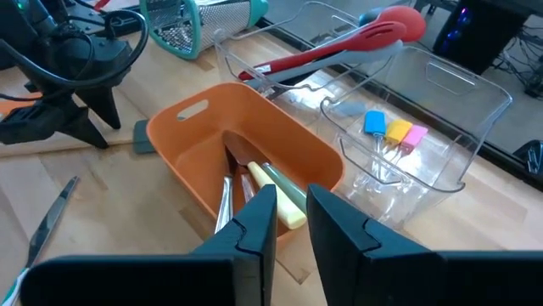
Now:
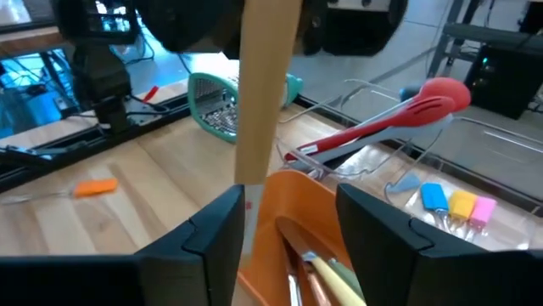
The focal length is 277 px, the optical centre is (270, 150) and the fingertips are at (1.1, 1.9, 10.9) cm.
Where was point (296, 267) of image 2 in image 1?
[234, 172]
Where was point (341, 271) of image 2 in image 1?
[271, 171]
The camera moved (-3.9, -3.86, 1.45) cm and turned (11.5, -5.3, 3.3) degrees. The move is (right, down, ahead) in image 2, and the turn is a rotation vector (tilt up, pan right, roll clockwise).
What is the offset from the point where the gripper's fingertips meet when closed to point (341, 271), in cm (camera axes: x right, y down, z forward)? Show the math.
Match in image 1: (271, 171)
Lens distortion: small
With the camera's turn undone = (271, 171) rotated by (-11.5, 5.3, -3.3) degrees = (300, 228)
Parallax in y = 228 - 271 = -43 px
Pixels from centre = 228 - 150 = 78 px
Depth = (focal length * move down - pixels from centre * move ahead) / parallax = (277 * (-3.86) - 78 * 1.45) / (-43) = (-1069.22 - 113.1) / (-43) = -1182.32 / (-43) = 27.5 cm
Right of the camera: about 7.1 cm
Down from the camera: about 12.1 cm
From the fingertips = (right, down, depth) - fingertips = (7.1, 12.1, 27.5) - (1.1, 1.9, 10.9) = (6.0, 10.2, 16.6) cm
Between the fingers? no
